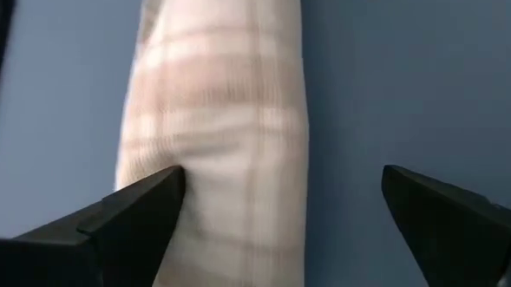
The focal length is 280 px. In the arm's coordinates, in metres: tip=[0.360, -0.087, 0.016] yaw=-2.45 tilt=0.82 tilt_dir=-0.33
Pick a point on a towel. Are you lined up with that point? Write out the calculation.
Towel: pixel (217, 140)
Going straight down, the gripper lands at: (284, 183)
Error right in the picture ≈ -0.018 m
Error up in the picture ≈ 0.015 m
Picture right, in the arm's axes = (cos(yaw), sin(yaw)) = (cos(-2.45), sin(-2.45)) = (-0.770, -0.638)
Picture up, in the arm's axes = (-sin(yaw), cos(yaw)) = (0.638, -0.770)
Move = error right * picture right + error up * picture up = -0.018 * (-0.770, -0.638) + 0.015 * (0.638, -0.770) = (0.023, 0.000) m
New position = tip + move = (0.360, -0.087) + (0.023, 0.000) = (0.383, -0.087) m
Length of the move = sqrt(0.023^2 + 0.000^2) = 0.023 m
Lined up (within 0.02 m)? 0.023 >= 0.02, so no
